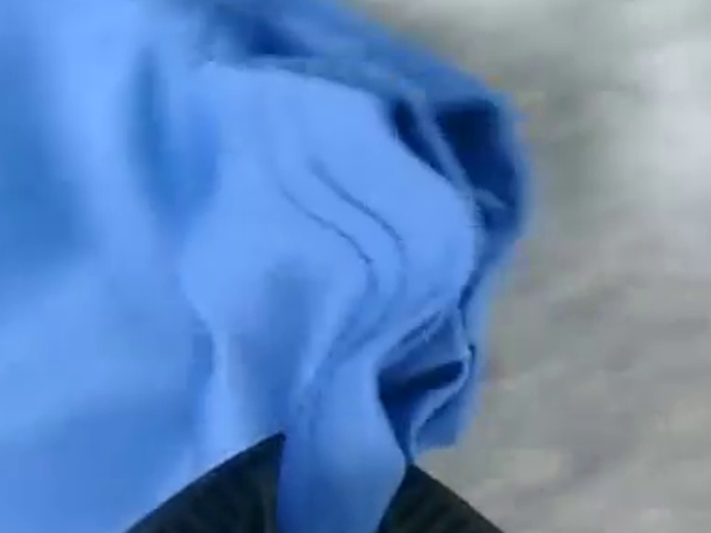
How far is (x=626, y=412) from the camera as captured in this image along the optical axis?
161 millimetres

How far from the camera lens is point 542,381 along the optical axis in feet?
0.52

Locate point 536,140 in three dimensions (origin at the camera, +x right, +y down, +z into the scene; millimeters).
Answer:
(31, -21, 144)

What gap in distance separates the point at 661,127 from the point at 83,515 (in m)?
0.13

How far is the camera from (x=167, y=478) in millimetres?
156

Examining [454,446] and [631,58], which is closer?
[631,58]

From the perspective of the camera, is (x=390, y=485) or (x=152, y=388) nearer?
(x=390, y=485)

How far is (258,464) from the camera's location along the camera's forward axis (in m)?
0.12

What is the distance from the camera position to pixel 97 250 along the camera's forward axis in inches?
5.74

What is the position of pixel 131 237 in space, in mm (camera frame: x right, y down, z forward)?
(-38, -5, 143)

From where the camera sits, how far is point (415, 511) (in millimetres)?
114

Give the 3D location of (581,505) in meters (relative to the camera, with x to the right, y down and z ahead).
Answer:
(0.047, 0.050, 0.170)

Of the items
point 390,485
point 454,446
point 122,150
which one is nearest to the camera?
point 390,485

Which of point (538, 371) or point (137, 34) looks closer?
point (137, 34)

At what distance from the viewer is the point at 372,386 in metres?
0.12

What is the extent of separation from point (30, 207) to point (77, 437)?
4.3 cm

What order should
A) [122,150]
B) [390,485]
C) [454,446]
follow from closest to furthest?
[390,485] < [122,150] < [454,446]

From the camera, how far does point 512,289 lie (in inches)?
6.04

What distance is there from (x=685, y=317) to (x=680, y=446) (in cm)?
2.8

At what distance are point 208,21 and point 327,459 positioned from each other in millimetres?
68

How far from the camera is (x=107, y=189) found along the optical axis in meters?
0.14

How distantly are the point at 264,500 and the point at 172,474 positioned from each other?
44mm

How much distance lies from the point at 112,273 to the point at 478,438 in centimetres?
7.6
